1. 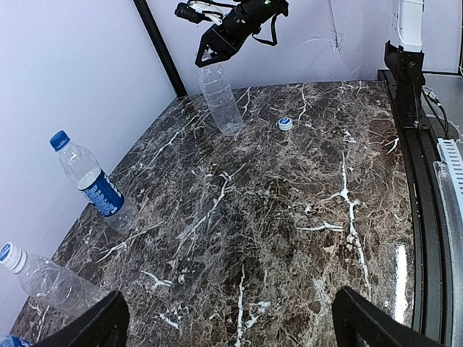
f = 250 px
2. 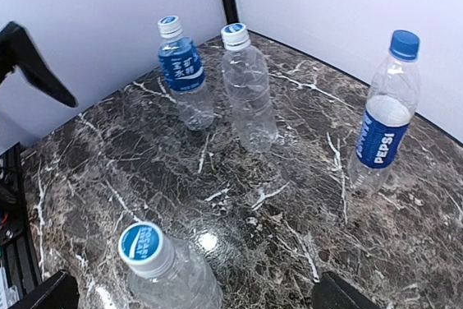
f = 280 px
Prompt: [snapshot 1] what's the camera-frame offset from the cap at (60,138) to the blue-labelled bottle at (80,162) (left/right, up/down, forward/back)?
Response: 0.021m to the right, then 0.036m down, then 0.029m forward.

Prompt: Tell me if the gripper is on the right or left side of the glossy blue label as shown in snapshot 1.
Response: Right.

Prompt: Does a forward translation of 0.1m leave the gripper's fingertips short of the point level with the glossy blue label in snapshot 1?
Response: Yes.

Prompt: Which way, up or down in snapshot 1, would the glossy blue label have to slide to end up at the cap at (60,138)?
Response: Up.

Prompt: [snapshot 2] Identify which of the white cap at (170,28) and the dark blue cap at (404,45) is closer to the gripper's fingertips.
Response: The dark blue cap.

